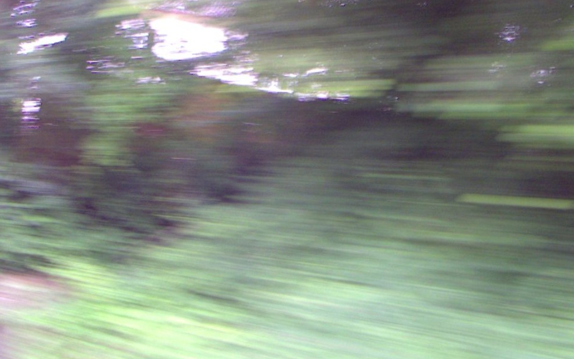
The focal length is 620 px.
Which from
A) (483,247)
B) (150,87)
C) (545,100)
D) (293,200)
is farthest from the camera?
(150,87)

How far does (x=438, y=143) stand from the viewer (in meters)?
6.26

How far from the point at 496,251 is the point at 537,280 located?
0.59 metres

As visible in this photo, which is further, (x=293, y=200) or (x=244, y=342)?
(x=293, y=200)

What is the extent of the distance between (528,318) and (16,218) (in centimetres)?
614

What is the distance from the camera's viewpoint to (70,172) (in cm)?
864

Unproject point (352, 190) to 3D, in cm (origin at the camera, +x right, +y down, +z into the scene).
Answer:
(58, 10, 556)

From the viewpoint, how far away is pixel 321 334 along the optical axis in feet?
12.2

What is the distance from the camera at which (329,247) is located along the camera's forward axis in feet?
16.3

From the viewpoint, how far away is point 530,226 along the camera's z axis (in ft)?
14.4

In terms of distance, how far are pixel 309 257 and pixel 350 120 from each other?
2.57 m

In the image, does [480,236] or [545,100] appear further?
[480,236]

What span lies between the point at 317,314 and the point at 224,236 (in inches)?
65.0

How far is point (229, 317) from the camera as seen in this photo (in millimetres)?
4904

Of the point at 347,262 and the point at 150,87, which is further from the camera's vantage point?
the point at 150,87

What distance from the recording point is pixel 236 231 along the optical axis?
5.45m

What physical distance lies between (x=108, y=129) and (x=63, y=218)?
1267 millimetres

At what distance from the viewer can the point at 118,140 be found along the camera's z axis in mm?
8133

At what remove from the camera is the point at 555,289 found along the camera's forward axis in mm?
4145

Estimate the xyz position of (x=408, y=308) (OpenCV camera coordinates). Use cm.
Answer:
(72, 73, 363)

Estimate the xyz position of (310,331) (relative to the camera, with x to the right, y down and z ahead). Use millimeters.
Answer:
(138, 854, 3545)

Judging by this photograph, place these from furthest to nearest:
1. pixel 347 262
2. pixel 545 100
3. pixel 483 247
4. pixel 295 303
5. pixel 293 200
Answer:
pixel 293 200
pixel 347 262
pixel 483 247
pixel 295 303
pixel 545 100

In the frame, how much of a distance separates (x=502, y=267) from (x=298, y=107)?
11.7 ft
